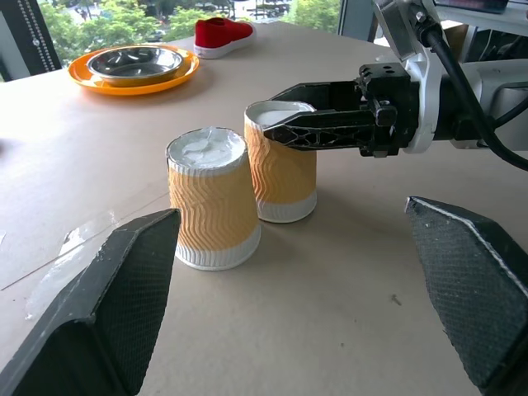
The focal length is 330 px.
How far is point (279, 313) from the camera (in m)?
0.223
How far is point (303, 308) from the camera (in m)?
0.226
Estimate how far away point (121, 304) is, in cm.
6.4
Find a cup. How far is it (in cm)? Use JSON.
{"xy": [208, 161], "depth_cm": 21.1}
